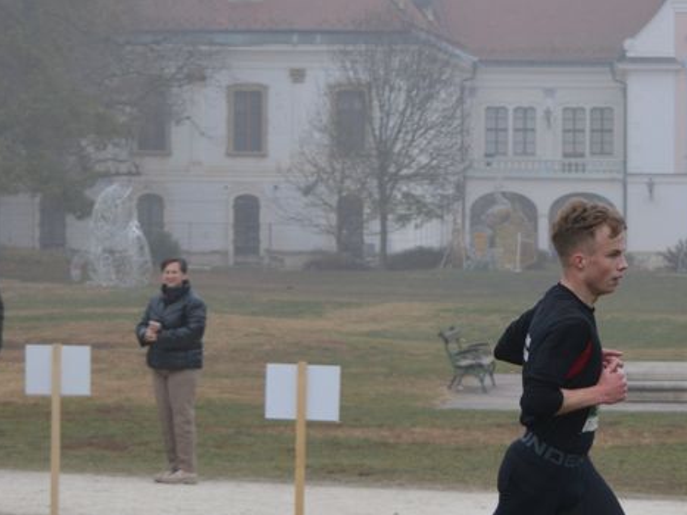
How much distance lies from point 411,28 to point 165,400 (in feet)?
199

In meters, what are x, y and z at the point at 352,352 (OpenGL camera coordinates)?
(0.13, -1.40, -35.54)

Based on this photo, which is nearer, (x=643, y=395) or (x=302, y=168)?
(x=643, y=395)

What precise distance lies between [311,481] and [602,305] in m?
32.0

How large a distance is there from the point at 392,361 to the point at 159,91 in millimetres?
34733

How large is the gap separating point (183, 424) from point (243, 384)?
1206 cm

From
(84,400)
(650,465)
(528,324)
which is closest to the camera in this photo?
(528,324)

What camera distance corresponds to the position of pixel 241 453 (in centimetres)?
2134

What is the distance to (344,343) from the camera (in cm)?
3715

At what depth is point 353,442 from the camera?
2281 centimetres

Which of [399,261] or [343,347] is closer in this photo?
[343,347]

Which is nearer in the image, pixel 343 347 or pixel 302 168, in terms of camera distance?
pixel 343 347

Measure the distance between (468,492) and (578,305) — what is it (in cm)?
1033

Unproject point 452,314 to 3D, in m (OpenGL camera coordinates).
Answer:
(2.12, -1.11, -46.85)

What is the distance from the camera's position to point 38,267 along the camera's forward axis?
64.6 metres

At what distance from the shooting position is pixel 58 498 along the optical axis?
627 inches

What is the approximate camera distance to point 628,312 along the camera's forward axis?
158ft

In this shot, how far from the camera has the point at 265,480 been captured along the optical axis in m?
18.9

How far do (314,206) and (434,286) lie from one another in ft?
60.9

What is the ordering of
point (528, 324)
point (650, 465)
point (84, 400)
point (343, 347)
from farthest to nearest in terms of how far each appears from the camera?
point (343, 347)
point (84, 400)
point (650, 465)
point (528, 324)

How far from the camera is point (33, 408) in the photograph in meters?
26.3

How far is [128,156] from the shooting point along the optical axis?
79.7 m

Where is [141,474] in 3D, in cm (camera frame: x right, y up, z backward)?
(-160, -173, -1935)
